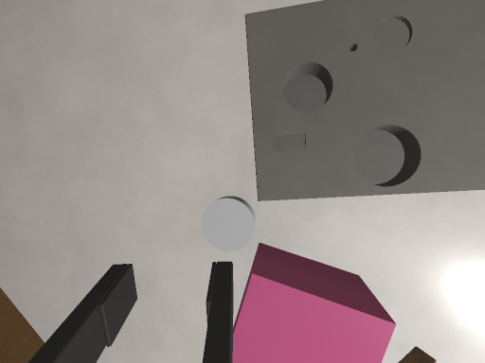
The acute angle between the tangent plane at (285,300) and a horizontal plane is 0°.
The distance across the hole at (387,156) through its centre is 3.8cm.
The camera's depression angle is 81°.
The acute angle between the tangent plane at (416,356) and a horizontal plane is 90°.
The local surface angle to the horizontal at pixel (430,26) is 0°.
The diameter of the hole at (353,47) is 0.5cm.
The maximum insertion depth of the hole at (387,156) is 1.8cm.
